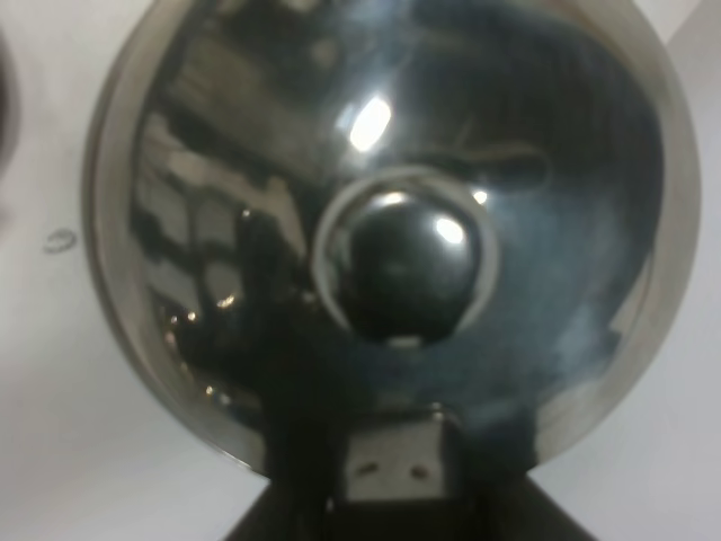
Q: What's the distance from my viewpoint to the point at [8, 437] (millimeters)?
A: ~243 millimeters
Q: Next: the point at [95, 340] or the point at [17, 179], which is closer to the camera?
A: the point at [17, 179]
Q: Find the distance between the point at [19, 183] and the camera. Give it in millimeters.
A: ~199 millimeters
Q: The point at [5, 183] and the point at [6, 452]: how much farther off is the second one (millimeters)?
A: ~49 millimeters
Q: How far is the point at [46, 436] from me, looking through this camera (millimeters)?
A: ~254 millimeters
